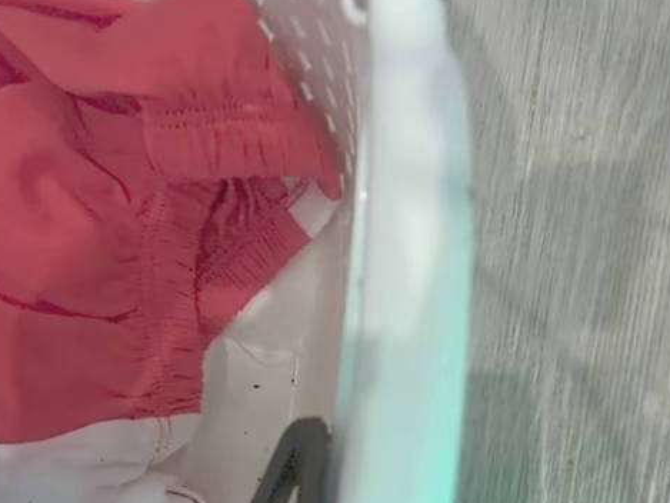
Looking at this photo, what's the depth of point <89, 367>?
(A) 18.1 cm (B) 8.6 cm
(A)
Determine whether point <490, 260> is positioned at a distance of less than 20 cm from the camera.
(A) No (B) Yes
(A)
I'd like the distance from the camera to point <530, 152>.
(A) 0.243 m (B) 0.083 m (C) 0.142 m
(A)
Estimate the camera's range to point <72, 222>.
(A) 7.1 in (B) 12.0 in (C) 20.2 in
(A)
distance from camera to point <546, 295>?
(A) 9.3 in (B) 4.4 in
(A)
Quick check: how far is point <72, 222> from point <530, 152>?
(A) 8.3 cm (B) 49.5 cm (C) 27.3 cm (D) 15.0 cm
(D)
